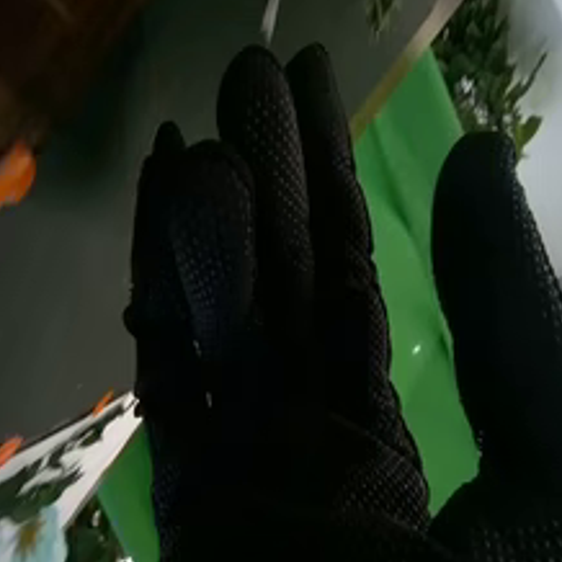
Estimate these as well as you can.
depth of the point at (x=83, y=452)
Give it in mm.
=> It's 294 mm away.
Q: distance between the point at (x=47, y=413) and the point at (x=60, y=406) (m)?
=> I'd say 0.008 m.
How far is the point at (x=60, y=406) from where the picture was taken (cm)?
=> The depth is 20.7 cm.
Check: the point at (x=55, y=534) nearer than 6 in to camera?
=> no
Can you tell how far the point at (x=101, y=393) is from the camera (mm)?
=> About 246 mm from the camera.
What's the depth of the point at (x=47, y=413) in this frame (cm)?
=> Looks like 20.0 cm.
